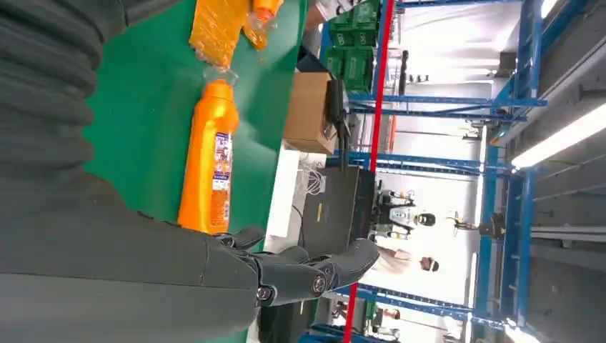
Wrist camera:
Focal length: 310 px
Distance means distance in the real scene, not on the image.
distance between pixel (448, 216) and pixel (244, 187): 150.6 in
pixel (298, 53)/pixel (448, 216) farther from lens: pixel (448, 216)
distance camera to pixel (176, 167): 19.9 in
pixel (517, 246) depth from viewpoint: 88.3 in
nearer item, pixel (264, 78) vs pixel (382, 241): pixel (264, 78)
